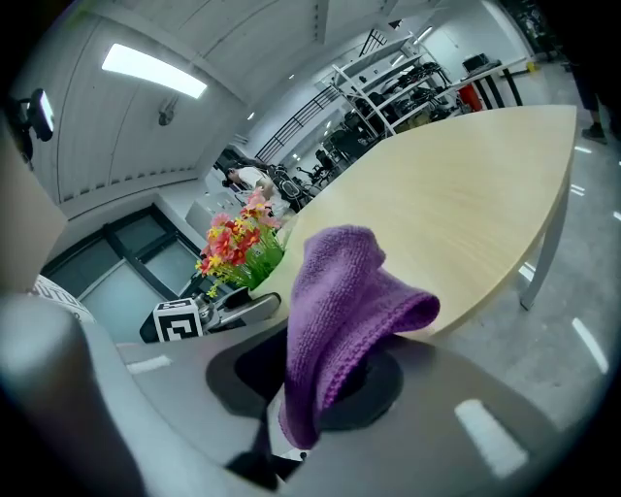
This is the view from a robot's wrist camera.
(1) nearer the camera? the spot at (178, 177) or the spot at (360, 146)
Solution: The spot at (360, 146)
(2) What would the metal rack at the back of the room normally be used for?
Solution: It is normally used for storing things on its shelves.
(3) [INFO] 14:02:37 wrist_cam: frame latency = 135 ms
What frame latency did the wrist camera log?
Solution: 135 ms
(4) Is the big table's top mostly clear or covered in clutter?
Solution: The tabletop is mostly clear.
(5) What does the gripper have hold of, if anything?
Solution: It is holding a purple cloth.
(6) Verify: the spot near (341, 301) has smaller depth from the camera than the spot at (279, 174). Return a boolean.
Solution: True
(7) Please compute the straight-line distance between the spot at (397, 161) and the spot near (341, 301).
Solution: ~1.8 ft
(8) Report the point-to-point distance between the spot at (279, 174) and the spot at (178, 177).
Solution: ~8.7 ft
